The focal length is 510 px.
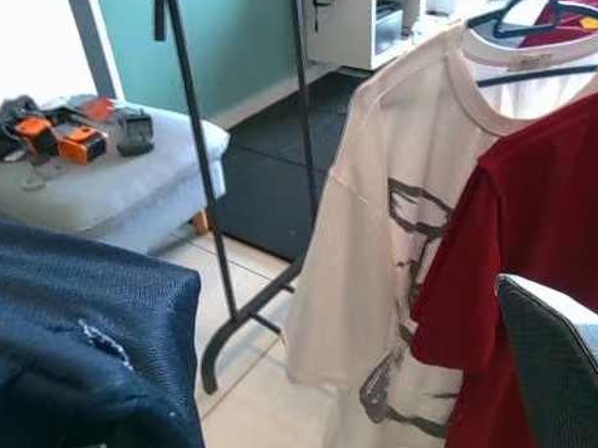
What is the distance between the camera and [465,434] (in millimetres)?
589

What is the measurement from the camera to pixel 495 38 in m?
0.465

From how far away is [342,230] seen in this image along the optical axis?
20.86 inches

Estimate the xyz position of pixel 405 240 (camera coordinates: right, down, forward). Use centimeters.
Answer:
(11.0, 1.7, 53.1)

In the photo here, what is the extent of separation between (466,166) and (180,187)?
3.209 ft

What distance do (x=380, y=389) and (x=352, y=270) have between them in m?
0.185

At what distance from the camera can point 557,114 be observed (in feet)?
1.238

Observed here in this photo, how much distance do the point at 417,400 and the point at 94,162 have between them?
3.204 ft

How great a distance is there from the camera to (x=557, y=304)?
91 millimetres

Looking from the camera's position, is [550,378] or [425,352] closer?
[550,378]

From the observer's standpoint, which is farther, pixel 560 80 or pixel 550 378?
pixel 560 80

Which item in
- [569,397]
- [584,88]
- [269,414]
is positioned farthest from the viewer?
[269,414]

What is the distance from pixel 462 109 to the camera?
44.7 cm

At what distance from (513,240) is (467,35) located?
18.3 cm

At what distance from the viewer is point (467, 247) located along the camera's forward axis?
435mm

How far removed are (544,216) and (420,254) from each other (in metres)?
0.146

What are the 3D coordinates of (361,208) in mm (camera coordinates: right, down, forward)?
(63, -16, 516)

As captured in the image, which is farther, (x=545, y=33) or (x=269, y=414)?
(x=269, y=414)

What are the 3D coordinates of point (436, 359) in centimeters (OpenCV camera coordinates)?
(13.7, 13.5, 50.9)

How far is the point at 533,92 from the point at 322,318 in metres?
0.317

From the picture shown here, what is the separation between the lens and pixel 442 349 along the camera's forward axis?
49.8 cm

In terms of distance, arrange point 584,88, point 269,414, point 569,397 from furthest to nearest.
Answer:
1. point 269,414
2. point 584,88
3. point 569,397

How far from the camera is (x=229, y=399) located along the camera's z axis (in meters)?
1.113
